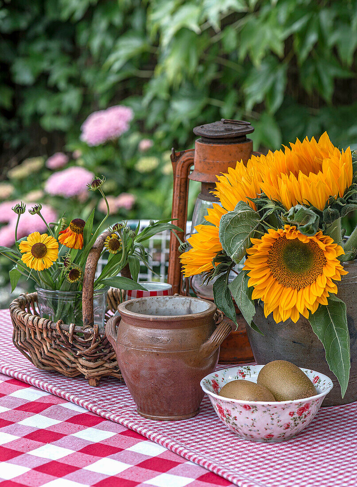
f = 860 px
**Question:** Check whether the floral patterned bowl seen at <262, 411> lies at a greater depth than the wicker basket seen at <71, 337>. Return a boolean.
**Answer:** false

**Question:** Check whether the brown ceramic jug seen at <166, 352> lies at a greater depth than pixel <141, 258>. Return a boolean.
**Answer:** false

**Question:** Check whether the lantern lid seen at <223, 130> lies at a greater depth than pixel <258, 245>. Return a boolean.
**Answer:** true

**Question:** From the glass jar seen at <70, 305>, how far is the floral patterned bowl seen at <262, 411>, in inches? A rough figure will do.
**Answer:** 13 in

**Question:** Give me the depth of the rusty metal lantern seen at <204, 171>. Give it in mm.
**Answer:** 1163 mm

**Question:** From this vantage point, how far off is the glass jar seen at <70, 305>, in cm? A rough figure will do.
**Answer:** 112 cm

